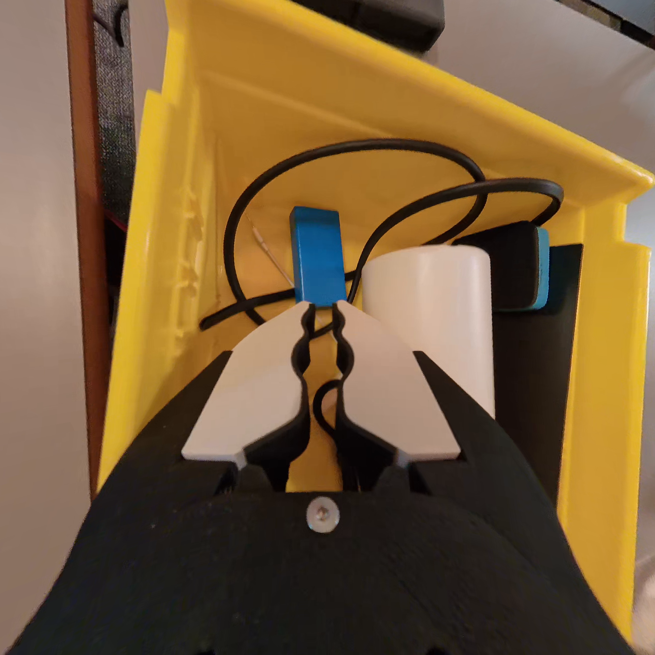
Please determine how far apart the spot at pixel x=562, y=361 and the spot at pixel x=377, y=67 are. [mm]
168
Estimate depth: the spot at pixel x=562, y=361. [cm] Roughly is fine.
15
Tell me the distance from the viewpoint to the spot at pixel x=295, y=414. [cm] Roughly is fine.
7
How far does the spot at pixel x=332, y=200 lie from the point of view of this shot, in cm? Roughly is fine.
16
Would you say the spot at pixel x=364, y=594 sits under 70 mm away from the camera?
yes
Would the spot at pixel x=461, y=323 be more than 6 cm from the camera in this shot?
yes
